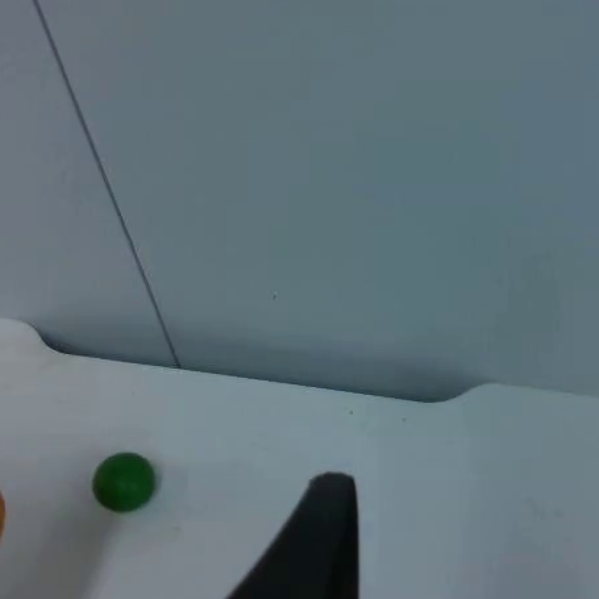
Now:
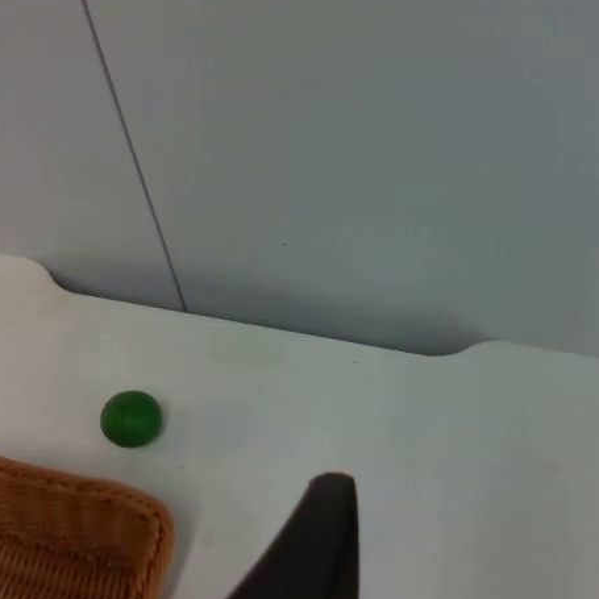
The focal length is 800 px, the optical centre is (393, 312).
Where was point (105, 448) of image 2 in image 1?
[97, 512]
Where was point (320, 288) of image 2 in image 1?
[312, 338]
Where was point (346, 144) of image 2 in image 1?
[331, 195]
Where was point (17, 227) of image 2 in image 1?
[5, 290]
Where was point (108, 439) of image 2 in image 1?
[100, 502]
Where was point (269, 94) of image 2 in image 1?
[250, 149]
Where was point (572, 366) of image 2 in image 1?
[570, 407]
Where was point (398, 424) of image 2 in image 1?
[396, 474]
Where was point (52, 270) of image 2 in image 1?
[42, 331]
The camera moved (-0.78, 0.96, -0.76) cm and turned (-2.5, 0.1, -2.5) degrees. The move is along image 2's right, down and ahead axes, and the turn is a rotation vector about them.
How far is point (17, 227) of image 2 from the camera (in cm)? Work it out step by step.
Same point in image 1: (5, 290)
Lens distortion: small
Corrected for the turn = (5, 290) rotated by (2.5, -0.1, 2.5) degrees = (4, 238)
Shift in x = 4 - 17 = -13 px
Pixels from centre = 4 - 393 = -389 px
Depth = (focal length * move right - pixels from centre * move ahead) / shift = (800 * (-0.78) - (-389) * (-0.76)) / (-13) = (-624 - 295.64) / (-13) = -919.64 / (-13) = 70.7 cm
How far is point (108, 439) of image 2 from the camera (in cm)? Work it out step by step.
Same point in image 1: (100, 502)
Lens distortion: small
Corrected for the turn = (100, 502) rotated by (2.5, -0.1, 2.5) degrees = (94, 453)
Shift in x = 94 - 108 = -14 px
Pixels from centre = 94 - 393 = -299 px
Depth = (focal length * move right - pixels from centre * move ahead) / shift = (800 * (-0.78) - (-299) * (-0.76)) / (-14) = (-624 - 227.24) / (-14) = -851.24 / (-14) = 60.8 cm
